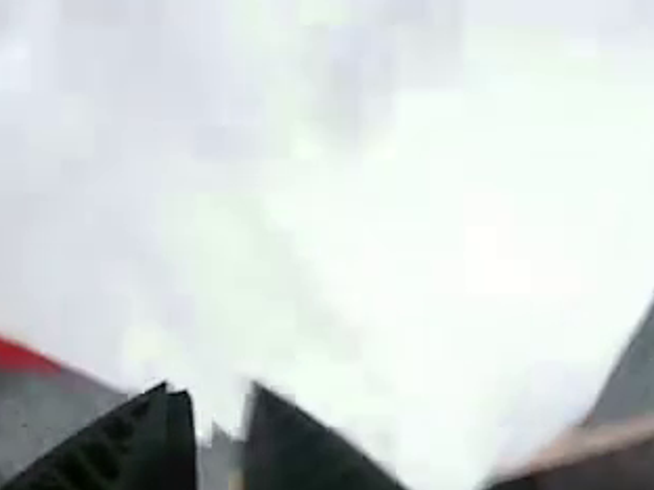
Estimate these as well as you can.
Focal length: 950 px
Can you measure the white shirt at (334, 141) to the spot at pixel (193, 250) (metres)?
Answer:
0.044 metres
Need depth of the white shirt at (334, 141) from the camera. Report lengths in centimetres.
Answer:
23.8 centimetres
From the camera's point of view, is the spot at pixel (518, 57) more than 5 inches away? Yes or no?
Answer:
yes
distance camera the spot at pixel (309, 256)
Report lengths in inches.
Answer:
9.6 inches
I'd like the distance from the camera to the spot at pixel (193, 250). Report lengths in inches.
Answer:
9.4 inches
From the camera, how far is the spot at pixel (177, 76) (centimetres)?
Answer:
22.8 centimetres
